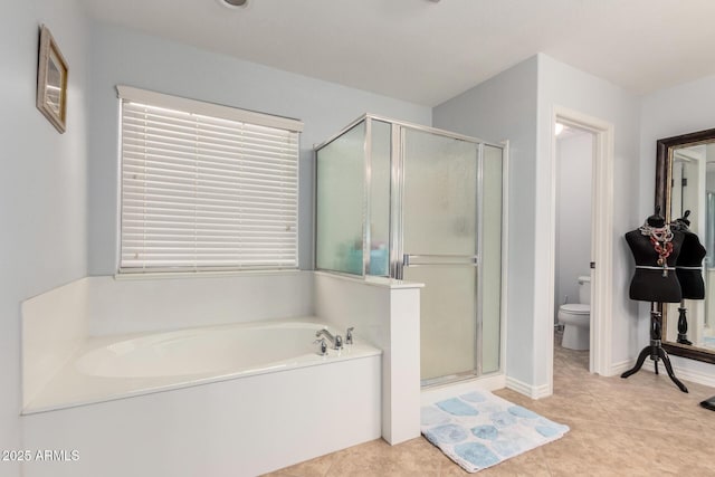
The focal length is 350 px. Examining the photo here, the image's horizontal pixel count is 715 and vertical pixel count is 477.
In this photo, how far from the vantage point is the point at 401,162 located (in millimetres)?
2275

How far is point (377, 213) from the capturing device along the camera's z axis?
7.18 ft

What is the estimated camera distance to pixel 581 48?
2354 mm

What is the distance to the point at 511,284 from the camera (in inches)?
102

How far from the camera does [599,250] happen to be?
2.88m

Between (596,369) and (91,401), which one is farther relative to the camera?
(596,369)

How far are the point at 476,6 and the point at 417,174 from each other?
100 centimetres

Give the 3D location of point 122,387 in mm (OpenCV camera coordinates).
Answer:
(-943, 596, 1396)

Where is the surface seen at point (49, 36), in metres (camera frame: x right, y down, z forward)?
(-1.30, -0.85, 1.47)

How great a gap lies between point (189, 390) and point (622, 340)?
335 cm

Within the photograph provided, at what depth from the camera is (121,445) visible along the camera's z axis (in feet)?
4.40

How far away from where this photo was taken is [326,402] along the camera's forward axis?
174 cm

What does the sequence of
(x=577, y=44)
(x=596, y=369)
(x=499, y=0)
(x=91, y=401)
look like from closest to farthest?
(x=91, y=401) < (x=499, y=0) < (x=577, y=44) < (x=596, y=369)

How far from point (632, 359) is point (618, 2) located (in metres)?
2.80

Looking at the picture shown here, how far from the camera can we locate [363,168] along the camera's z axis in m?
2.17

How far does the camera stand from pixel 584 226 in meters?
4.17

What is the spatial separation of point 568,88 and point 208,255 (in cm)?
289

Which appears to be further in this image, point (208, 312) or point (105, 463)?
point (208, 312)

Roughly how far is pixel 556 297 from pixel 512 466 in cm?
327

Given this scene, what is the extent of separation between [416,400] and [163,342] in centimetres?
156

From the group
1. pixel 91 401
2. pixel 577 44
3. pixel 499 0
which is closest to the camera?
pixel 91 401

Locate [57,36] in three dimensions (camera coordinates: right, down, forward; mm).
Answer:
(-1400, -944, 1626)

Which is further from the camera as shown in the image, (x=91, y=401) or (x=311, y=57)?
(x=311, y=57)
